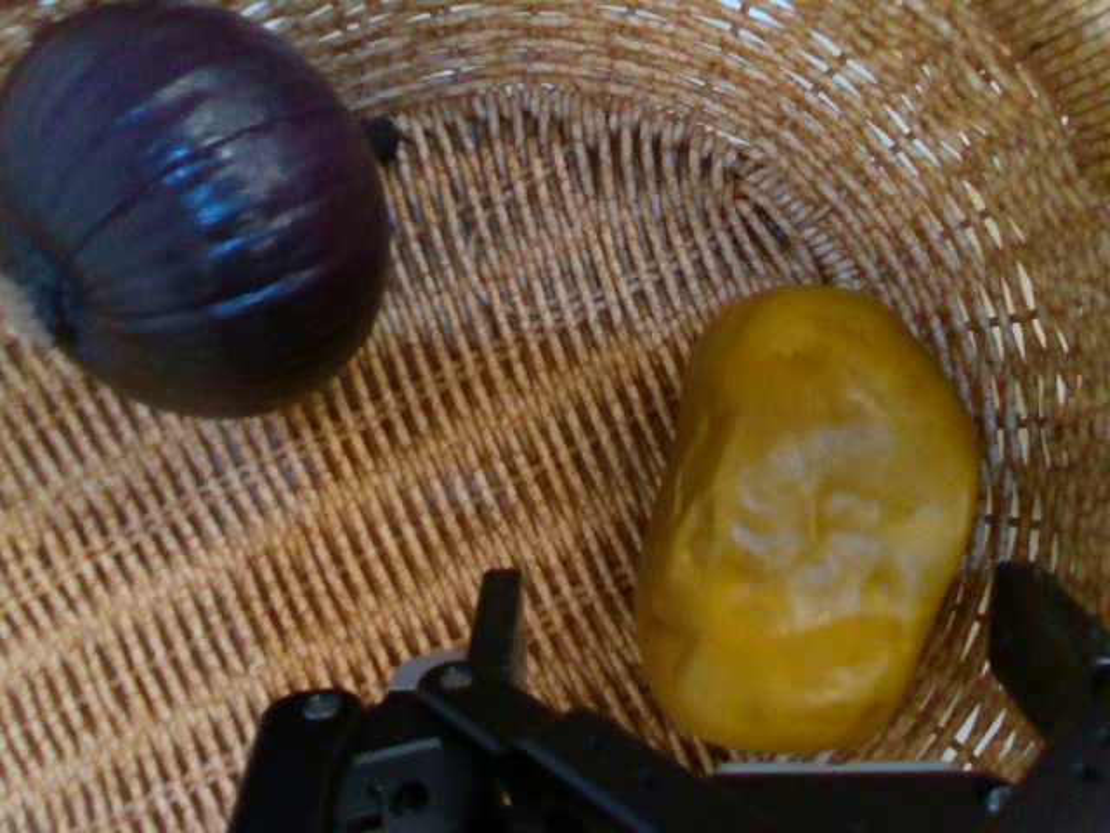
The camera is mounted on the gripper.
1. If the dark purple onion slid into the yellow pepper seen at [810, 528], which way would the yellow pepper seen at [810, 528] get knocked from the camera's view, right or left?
right
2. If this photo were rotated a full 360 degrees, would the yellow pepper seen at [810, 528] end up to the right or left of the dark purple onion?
right
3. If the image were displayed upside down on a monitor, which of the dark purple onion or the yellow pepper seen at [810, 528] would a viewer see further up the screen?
the yellow pepper
